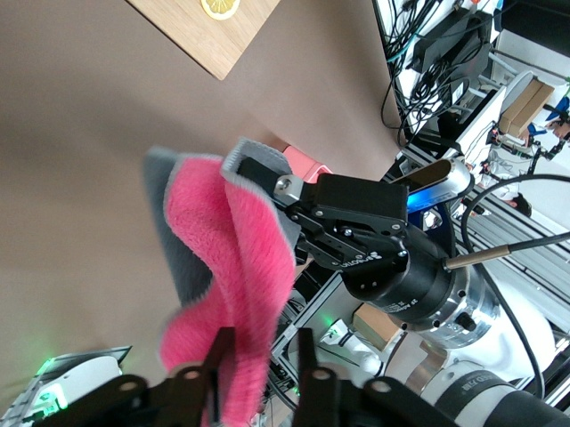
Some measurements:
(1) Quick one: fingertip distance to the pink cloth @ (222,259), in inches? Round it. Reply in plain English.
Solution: About 2 inches.
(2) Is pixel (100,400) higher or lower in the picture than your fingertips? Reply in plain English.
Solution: In the picture, pixel (100,400) appears lower than the fingertips.
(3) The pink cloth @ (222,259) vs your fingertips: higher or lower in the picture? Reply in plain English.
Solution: In the picture, the pink cloth @ (222,259) appears higher than the fingertips.
